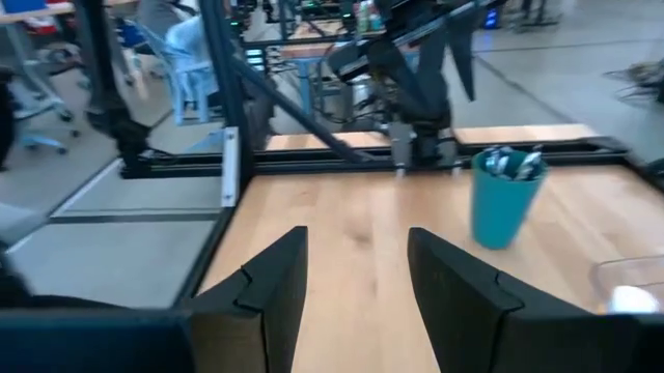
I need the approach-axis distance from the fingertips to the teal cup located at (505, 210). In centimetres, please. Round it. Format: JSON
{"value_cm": 29}
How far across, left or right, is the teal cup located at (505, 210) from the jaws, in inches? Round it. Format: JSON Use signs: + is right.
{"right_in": 8}
